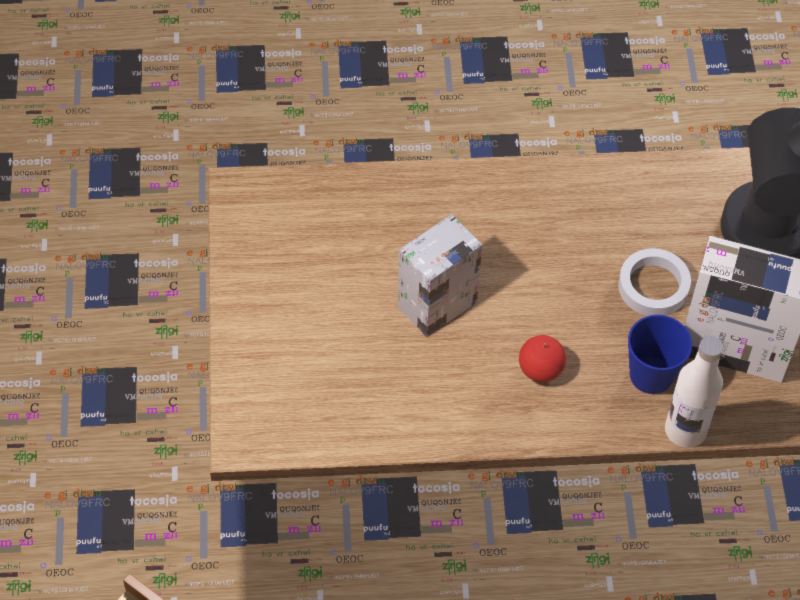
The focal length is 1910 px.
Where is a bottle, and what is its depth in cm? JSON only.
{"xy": [696, 396], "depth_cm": 255.8}
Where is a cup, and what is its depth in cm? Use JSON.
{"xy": [657, 352], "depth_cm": 274.1}
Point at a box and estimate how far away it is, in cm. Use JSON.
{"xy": [439, 275], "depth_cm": 264.4}
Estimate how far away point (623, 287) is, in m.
2.788
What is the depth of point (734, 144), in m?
3.801
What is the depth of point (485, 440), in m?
2.678
